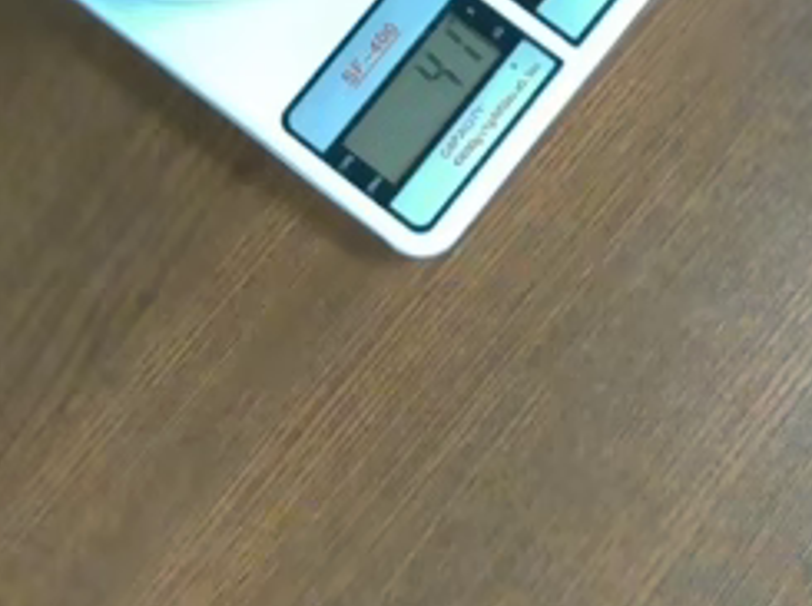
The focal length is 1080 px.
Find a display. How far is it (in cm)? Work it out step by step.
Location: (455, 61)
Endpoints: (369, 163), (479, 30)
Span in the image = √((479 - 369)² + (163 - 30)²) = 173 px
Physical span ≈ 5.2 cm
Depth = focal length × physical span / span in the image = 1080 × 5.2 / 173 = 32.5 cm
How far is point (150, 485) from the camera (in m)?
0.324
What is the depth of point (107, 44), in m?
0.356
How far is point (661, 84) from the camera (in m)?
0.331
